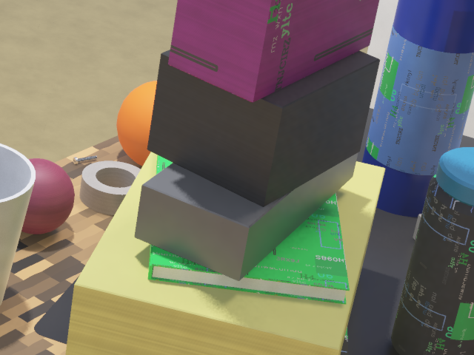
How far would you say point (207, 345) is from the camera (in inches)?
36.08

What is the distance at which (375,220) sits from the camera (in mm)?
1227

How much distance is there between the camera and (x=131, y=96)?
1220 millimetres

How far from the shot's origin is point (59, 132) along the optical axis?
8.682 feet

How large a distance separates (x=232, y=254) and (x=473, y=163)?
19.0cm

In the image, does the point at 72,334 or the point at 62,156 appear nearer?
the point at 72,334

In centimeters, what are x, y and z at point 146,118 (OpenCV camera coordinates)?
(-7.3, -4.7, 120.0)

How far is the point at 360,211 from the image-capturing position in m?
1.051

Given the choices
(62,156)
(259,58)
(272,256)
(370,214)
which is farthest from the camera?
(62,156)

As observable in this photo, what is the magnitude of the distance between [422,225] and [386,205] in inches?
8.89

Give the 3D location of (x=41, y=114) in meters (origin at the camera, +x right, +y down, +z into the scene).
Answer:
(-0.353, -0.114, 2.697)

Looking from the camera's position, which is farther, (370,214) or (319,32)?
(370,214)

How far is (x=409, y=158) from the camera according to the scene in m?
1.216

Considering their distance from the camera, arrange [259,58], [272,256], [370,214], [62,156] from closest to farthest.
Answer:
[259,58] → [272,256] → [370,214] → [62,156]

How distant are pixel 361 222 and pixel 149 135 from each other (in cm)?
17.0

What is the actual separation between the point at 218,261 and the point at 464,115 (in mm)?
362

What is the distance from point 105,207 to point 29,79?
168.5cm

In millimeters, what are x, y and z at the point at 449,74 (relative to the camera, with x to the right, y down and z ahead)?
(167, -81, 1179)

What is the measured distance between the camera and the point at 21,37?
9.752ft

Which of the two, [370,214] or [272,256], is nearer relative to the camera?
[272,256]

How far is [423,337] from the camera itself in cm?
103.1

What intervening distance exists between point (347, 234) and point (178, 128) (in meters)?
0.151

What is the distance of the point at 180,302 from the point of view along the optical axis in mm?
916
